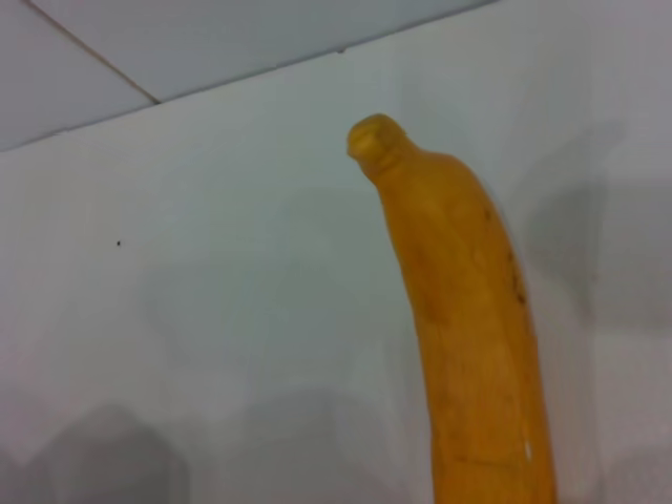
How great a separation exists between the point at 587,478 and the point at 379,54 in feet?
0.65

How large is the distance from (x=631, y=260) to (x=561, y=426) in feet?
0.20

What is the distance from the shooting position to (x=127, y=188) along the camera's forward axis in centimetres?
34.6

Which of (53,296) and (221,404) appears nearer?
(221,404)

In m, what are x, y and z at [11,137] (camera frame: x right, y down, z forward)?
(-0.203, -0.072, 0.392)

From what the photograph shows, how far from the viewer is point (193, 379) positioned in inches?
11.19

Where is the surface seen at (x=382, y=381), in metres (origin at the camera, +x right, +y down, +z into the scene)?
(0.015, 0.049, 0.245)

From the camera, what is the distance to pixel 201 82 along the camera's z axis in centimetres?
33.6

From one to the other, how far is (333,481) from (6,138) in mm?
298

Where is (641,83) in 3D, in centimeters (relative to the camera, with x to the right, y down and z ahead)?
(11.0, -6.4, 23.8)

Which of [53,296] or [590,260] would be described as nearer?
[590,260]

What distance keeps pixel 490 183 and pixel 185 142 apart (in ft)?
0.55

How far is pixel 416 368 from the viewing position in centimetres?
24.0

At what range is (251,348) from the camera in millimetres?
276

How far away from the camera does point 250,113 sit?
0.32 metres

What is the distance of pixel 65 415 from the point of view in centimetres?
31.0

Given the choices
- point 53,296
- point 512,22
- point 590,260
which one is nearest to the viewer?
point 590,260

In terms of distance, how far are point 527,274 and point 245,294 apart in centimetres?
12.5

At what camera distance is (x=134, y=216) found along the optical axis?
1.103 feet

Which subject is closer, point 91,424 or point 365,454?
point 365,454

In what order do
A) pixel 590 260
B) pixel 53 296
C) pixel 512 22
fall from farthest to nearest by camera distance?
pixel 53 296
pixel 512 22
pixel 590 260

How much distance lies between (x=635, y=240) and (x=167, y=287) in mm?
207

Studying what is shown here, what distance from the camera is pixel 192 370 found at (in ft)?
0.94
